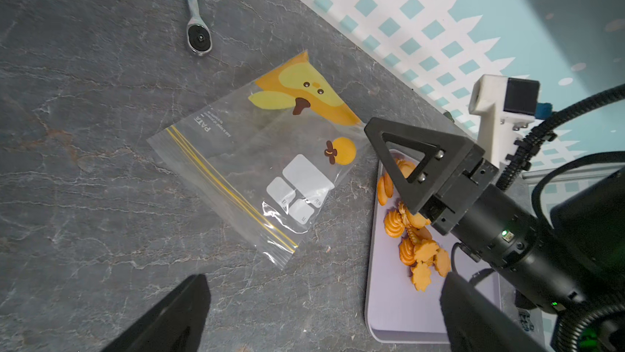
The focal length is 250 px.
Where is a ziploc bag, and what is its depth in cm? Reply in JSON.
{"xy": [264, 151], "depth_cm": 30.9}
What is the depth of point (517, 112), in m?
0.205
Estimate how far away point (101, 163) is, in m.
0.221
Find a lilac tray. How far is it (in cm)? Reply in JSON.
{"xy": [401, 312], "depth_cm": 37.8}
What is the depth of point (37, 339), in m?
0.182
